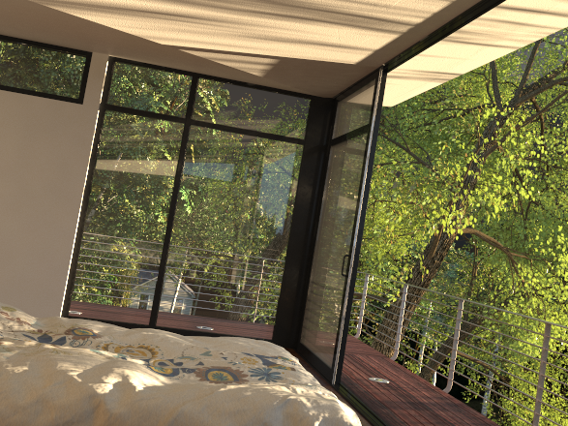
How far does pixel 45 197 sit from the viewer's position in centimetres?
805

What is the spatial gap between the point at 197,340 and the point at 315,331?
12.6 ft

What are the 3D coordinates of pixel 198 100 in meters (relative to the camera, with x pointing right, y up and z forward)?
(-0.81, 1.09, 8.35)

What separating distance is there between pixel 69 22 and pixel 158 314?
342 centimetres

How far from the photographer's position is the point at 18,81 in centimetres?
810

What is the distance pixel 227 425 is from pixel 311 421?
9.2 inches

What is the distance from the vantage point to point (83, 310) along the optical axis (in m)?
8.20

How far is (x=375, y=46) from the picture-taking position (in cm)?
585

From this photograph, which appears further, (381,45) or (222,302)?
(222,302)

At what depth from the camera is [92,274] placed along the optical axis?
821 centimetres

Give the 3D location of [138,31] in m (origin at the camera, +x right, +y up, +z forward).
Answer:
(-0.91, 1.15, 5.53)

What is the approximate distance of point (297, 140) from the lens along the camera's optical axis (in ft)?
27.8

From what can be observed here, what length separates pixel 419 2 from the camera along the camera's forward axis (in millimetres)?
4571

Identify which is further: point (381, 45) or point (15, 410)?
point (381, 45)

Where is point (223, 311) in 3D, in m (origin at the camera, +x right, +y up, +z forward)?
(-0.57, -0.93, 8.38)

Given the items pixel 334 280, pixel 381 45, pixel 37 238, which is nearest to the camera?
pixel 381 45

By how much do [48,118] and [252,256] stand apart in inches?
88.4

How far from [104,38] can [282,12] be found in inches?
76.3

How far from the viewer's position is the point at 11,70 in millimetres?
8090

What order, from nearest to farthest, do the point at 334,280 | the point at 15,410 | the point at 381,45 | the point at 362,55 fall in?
1. the point at 15,410
2. the point at 381,45
3. the point at 362,55
4. the point at 334,280

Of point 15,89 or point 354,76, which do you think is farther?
point 15,89

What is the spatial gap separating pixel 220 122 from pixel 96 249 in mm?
1641

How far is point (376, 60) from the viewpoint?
638cm
